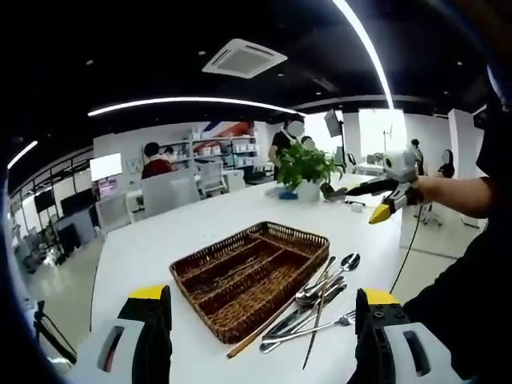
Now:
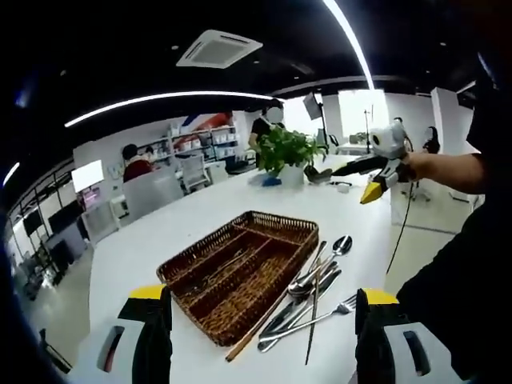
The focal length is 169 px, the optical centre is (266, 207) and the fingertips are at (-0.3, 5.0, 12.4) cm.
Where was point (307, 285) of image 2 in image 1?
[313, 295]
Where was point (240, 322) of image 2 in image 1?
[246, 321]
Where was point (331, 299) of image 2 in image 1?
[335, 311]
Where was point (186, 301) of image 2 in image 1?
[196, 297]
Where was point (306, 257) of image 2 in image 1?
[315, 269]
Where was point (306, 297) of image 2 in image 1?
[311, 306]
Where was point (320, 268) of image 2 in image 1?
[327, 281]
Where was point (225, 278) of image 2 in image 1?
[236, 280]
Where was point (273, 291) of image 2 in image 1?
[280, 298]
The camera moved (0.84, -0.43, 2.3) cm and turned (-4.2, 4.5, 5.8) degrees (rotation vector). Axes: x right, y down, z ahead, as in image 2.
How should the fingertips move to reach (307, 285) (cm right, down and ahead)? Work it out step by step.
Same point in image 1: (313, 295)
Lens distortion: too large to triangulate
Depth by eye ≈ 28.7 cm
Right of the camera ≈ 7.7 cm
Down from the camera ≈ 14.6 cm
From the fingertips = (right, down, depth) - fingertips = (7.7, 14.6, 28.7) - (-0.3, 5.0, 12.4) = (8.0, 9.6, 16.3) cm
Would closing now pinch that exact spot? no
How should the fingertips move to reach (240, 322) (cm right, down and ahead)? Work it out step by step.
Same point in image 1: (246, 321)
Lens distortion: large, but it mostly cancels out here
Corrected for the turn = (246, 321) rotated by (4.2, -4.5, -5.8) degrees = (244, 307)
Shift in y = 307 - 322 = -15 px
Pixels from centre = 307 - 207 = 100 px
Depth = (focal length × move down - pixels from centre × move ahead) / shift = (169 × (-0.43) - 100 × 2.3) / (-15) = (-72.67 - 230) / (-15) = -302.67 / (-15) = 20.2 cm
Right of the camera ≈ -3.7 cm
Down from the camera ≈ 16.5 cm
From the fingertips = (right, down, depth) - fingertips = (-3.7, 16.5, 20.2) - (-0.3, 5.0, 12.4) = (-3.4, 11.5, 7.8) cm
Would closing now pinch that exact spot? no
